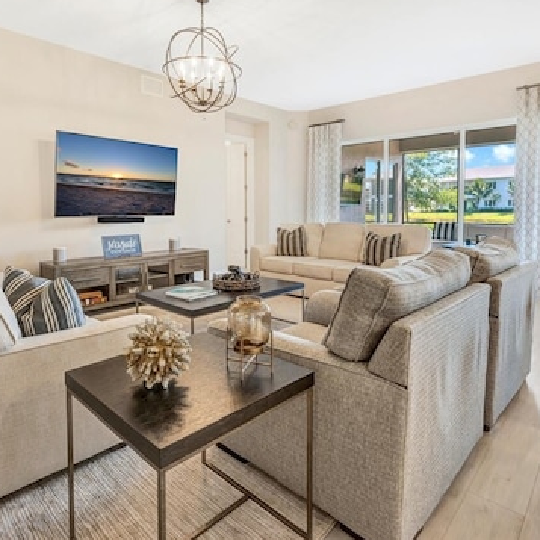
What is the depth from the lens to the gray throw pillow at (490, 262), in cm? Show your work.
Edges: (470, 279), (519, 256)
Actual span parallel to the image plane ≈ 27.3 cm
Apparent span = sqrt((519 - 470)^2 + (279 - 256)^2) = 54 px
Focal length ≈ 400 px
Distance from the camera = focal length * actual span / apparent span = 400 * 27.3 / 54 = 202.2 cm
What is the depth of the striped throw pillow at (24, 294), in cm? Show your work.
Edges: (49, 279), (18, 317)
Actual span parallel to the image plane ≈ 23.3 cm
Apparent span = sqrt((49 - 18)^2 + (317 - 279)^2) = 49 px
Distance from the camera = focal length * actual span / apparent span = 400 * 23.3 / 49 = 190.2 cm
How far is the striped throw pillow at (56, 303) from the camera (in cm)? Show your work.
Edges: (19, 317), (81, 303)
Actual span parallel to the image plane ≈ 27.9 cm
Apparent span = sqrt((81 - 19)^2 + (317 - 303)^2) = 64 px
Distance from the camera = focal length * actual span / apparent span = 400 * 27.9 / 64 = 174.4 cm
